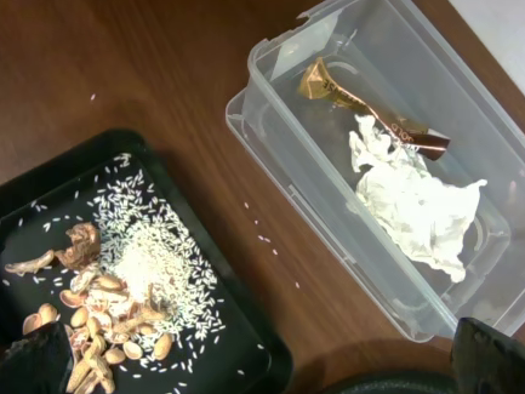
the shallow black rectangular tray seen at (x=241, y=375) or the gold-brown wrapper seen at (x=319, y=86) closer to end-of-arm tool ... The shallow black rectangular tray
